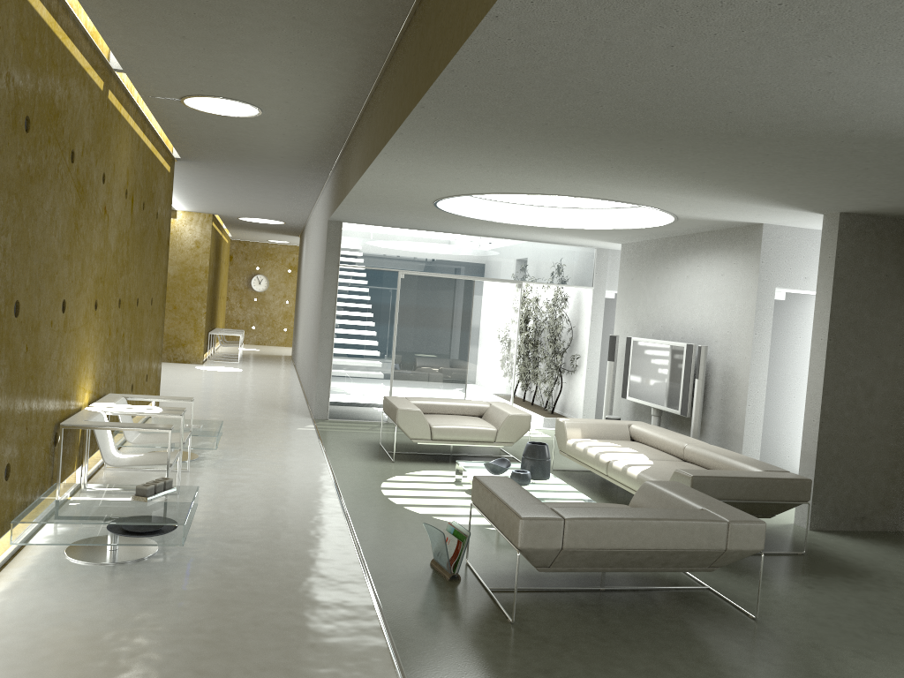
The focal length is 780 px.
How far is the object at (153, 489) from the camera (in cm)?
499.9
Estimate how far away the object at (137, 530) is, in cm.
465.5
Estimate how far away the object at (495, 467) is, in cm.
698.2
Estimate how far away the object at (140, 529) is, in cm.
465.5
